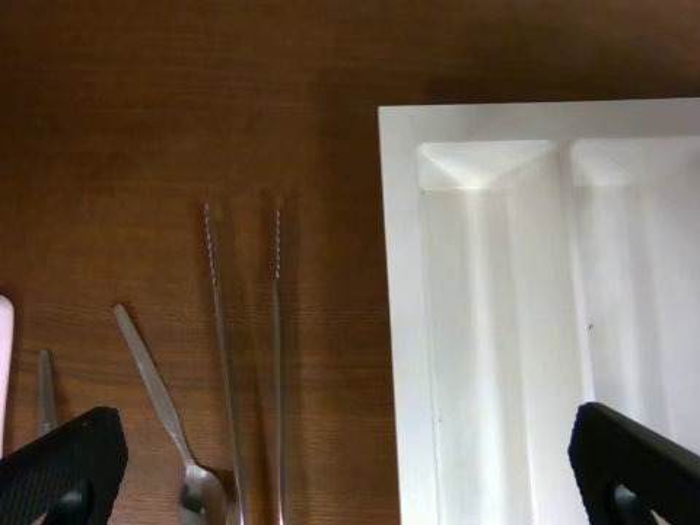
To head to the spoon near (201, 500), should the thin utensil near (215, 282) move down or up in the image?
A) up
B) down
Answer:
B
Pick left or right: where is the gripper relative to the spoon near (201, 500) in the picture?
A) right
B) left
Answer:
A
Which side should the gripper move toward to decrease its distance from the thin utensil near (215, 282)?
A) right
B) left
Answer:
B
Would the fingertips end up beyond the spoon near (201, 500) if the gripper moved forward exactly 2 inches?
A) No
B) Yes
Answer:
A
